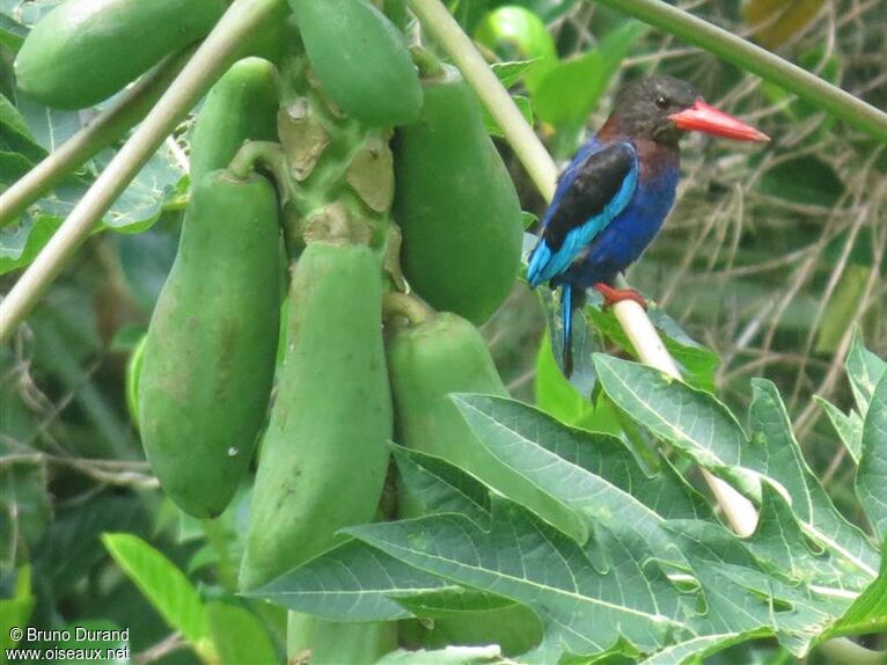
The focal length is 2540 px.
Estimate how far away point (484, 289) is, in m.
2.01
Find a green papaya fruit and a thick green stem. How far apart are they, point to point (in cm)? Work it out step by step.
Green papaya fruit: at (213, 343), depth ≈ 189.2 cm
Thick green stem: at (523, 147), depth ≈ 202.7 cm
Gap in the image plane ≈ 27.2 cm
Depth gap = 202.7 - 189.2 = 13.5 cm
Distance = √(gap in the image plane² + depth gap²) = √(27.2² + 13.5²) = 30.4 cm
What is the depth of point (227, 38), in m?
1.94
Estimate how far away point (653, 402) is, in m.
1.88
